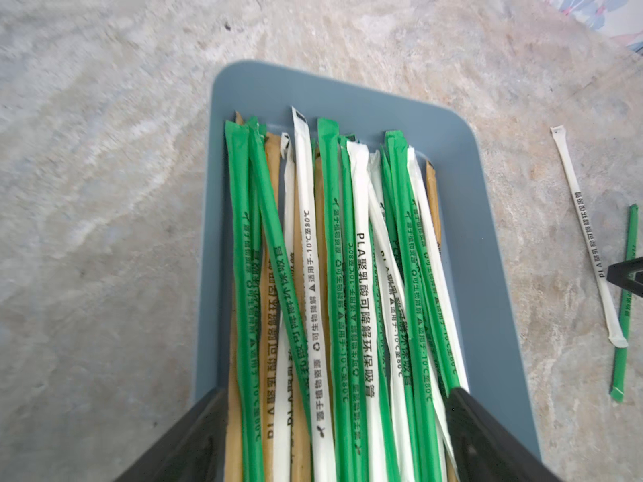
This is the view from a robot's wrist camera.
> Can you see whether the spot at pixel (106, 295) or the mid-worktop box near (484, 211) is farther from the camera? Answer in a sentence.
Looking at the spot at pixel (106, 295) and the mid-worktop box near (484, 211), the one further back is the mid-worktop box near (484, 211).
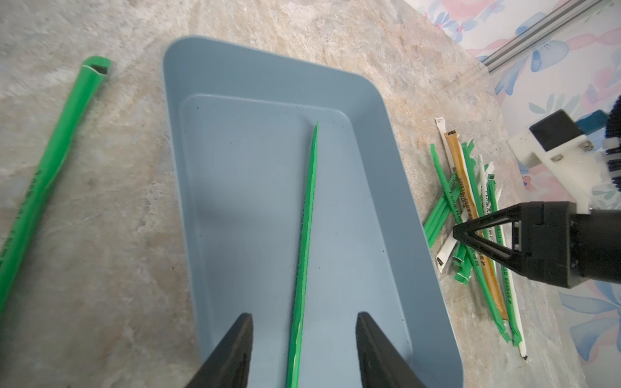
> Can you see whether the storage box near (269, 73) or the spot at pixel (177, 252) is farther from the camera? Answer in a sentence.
Looking at the storage box near (269, 73) and the spot at pixel (177, 252), the one further back is the storage box near (269, 73).
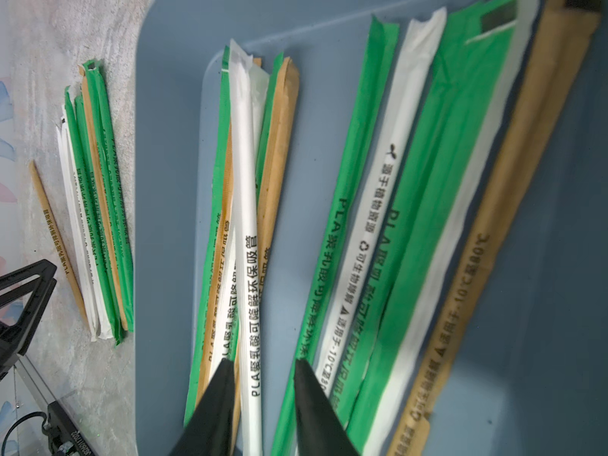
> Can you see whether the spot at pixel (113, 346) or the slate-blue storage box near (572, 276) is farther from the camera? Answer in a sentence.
Looking at the spot at pixel (113, 346) and the slate-blue storage box near (572, 276), the one further back is the spot at pixel (113, 346).
